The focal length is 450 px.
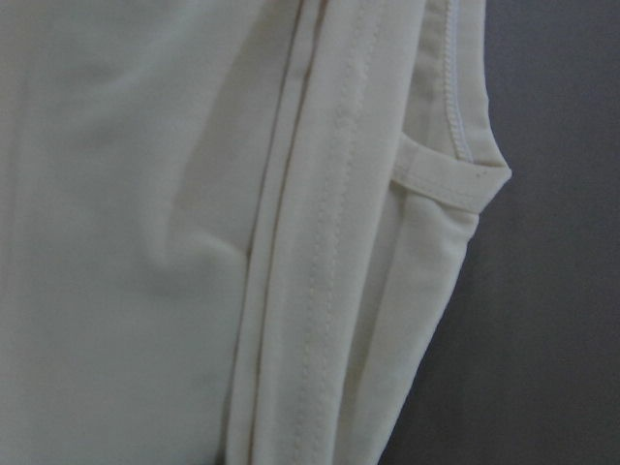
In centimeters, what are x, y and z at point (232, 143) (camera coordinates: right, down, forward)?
(-2.6, -2.9, 15.0)

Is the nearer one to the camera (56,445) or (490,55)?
(56,445)

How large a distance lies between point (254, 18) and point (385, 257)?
0.09m

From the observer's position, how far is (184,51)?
0.484 feet

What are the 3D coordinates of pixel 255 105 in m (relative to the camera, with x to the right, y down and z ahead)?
(-0.019, -0.043, 0.153)

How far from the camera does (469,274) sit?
164 mm

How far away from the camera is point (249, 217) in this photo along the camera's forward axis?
148mm

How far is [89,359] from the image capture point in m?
0.14

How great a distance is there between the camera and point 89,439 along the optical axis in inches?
5.34

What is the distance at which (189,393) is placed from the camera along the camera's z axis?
141mm

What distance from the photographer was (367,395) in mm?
150

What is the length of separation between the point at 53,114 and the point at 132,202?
3.7 cm

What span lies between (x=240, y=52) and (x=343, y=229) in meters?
0.07

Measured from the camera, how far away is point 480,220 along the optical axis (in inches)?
6.58

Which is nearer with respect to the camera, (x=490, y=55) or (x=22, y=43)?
(x=22, y=43)

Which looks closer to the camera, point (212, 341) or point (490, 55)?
point (212, 341)

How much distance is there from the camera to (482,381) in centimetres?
16.1

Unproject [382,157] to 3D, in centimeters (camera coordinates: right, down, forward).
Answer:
(2.4, -2.5, 15.2)

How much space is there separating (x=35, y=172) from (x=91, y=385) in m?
0.07

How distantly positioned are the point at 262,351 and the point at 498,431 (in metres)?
0.09

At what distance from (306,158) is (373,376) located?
76 mm
